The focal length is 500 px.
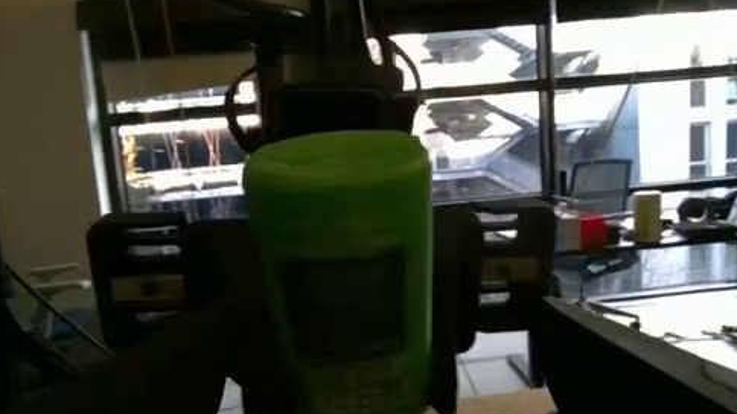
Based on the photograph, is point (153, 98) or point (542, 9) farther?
point (542, 9)

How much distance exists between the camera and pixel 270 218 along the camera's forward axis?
10.0 cm

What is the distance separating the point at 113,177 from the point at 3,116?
736 millimetres

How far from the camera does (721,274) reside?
3614mm

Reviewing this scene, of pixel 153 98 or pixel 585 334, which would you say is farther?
pixel 153 98

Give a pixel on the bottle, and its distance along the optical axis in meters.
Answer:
[343, 286], 0.104 meters

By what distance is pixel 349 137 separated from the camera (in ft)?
0.359

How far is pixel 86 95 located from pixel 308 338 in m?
3.564

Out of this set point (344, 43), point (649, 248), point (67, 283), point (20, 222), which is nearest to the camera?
point (344, 43)

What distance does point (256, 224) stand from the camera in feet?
0.341

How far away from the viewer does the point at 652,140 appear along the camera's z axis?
3.649 metres

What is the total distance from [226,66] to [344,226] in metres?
3.544

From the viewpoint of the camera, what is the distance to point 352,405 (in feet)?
0.385

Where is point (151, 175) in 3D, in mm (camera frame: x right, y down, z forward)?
(-1551, -223, 3450)

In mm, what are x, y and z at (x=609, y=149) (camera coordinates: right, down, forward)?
(1731, -407, 3640)

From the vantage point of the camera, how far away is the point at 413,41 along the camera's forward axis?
139.92 inches

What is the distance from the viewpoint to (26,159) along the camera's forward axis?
3049 millimetres

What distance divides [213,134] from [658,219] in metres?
2.746
